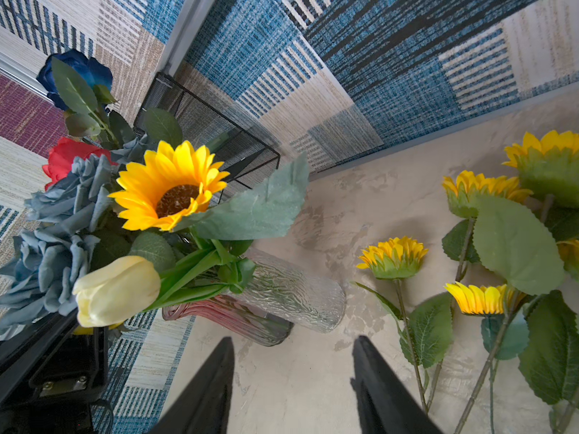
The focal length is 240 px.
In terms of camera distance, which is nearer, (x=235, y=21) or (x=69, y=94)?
(x=69, y=94)

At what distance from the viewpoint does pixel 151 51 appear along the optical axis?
0.47m

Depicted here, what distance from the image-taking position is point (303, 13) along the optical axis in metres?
0.35

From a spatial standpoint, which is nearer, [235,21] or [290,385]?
[235,21]

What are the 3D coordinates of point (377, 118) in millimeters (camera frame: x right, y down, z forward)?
(168, -175, 461)

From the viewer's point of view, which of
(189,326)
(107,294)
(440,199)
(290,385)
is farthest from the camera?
(189,326)

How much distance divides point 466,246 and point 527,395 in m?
0.14

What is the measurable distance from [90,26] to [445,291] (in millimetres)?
721

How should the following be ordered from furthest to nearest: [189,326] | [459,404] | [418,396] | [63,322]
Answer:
1. [189,326]
2. [418,396]
3. [459,404]
4. [63,322]

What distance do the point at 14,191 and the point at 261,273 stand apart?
71.9 centimetres

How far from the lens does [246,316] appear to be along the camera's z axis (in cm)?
42.5

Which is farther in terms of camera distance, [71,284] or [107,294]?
[71,284]

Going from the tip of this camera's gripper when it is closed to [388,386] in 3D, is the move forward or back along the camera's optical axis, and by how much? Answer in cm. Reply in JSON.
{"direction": "back", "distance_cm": 2.7}

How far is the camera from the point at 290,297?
34.7 centimetres

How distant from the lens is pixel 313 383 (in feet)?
1.28

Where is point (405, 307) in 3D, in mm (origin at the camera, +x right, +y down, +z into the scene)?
(161, 116, 335)

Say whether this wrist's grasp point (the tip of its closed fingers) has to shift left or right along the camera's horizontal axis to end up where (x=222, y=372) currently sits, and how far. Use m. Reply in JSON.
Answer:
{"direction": "left", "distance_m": 0.024}

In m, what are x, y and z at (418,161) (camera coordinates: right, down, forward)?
(0.223, -0.089, 0.416)

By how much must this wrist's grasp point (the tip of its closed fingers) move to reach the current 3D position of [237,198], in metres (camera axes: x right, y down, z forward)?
(-0.037, -0.062, 0.067)

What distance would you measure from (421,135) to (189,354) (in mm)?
802

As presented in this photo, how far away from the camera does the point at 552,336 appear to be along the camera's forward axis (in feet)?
0.69

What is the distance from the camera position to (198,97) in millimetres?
501

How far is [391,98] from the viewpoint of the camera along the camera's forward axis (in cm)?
42.0

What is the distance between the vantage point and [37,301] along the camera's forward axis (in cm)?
19.9

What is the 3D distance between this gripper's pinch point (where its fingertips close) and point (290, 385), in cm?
39.2

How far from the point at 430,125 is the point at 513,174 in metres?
0.17

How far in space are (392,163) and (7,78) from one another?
3.128ft
